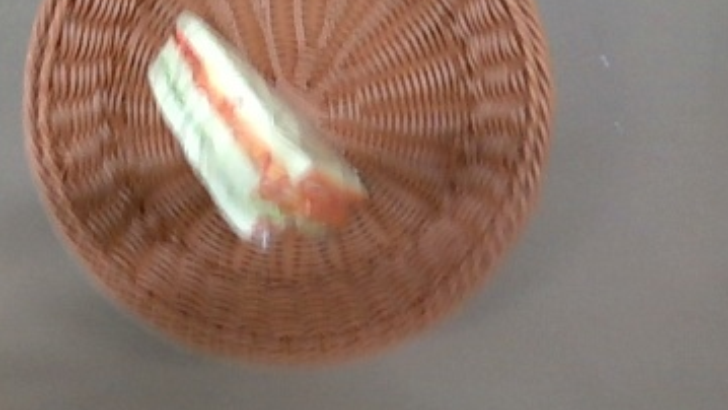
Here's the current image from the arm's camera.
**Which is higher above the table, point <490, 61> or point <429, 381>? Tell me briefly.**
Of point <490, 61> and point <429, 381>, point <490, 61> is higher.

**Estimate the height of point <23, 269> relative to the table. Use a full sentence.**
Relative to the table, the height of point <23, 269> is 0.0 centimetres.

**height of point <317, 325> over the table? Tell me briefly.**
Measured up from the table, point <317, 325> is at 4.2 centimetres.

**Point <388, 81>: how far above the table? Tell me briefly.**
Point <388, 81> is 1.7 centimetres above the table.

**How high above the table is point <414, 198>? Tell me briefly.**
Measured up from the table, point <414, 198> is at 1.6 centimetres.

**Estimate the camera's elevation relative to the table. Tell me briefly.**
The lens's height over the table is 49.0 centimetres.

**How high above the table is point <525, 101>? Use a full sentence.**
Relative to the table, the height of point <525, 101> is 5.3 centimetres.

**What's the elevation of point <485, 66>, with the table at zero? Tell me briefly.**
Point <485, 66> is 2.6 centimetres above the table.

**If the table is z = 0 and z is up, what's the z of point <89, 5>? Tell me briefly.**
Point <89, 5> is 4.1 centimetres above the table.

